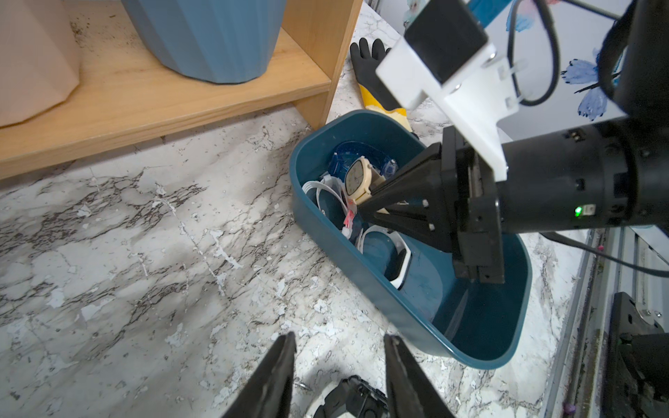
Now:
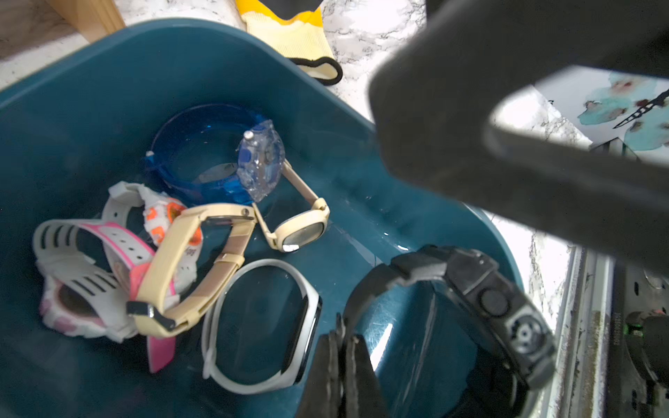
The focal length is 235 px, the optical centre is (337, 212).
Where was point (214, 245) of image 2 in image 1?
hidden
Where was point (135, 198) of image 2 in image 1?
[328, 182]
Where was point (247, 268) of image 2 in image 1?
[371, 231]
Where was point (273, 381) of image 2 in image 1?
[389, 284]
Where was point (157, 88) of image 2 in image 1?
[349, 136]
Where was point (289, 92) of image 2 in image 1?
[404, 146]
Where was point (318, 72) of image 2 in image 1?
hidden
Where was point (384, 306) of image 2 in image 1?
[444, 274]
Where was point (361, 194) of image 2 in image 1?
hidden
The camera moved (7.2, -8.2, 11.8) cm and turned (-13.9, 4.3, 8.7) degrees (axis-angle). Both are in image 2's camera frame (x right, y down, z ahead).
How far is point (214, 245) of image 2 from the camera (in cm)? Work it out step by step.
Match in image 1: hidden, so can't triangulate
Depth by eye ≈ 14.8 cm
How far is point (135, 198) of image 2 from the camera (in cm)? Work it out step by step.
Match in image 1: (328, 182)
Lens distortion: small
Without the rotation = (328, 182) rotated by (13.9, -4.3, -8.7) degrees = (300, 124)
Parallax in x = 300 − 135 = 165 px
Pixels from centre = 300 − 337 = -37 px
Depth = (focal length × move right − pixels from centre × move ahead) / parallax = (235 × 7.2 − (-37) × 11.8) / 165 = (1692 − (-436.6)) / 165 = 2128.6 / 165 = 12.9 cm
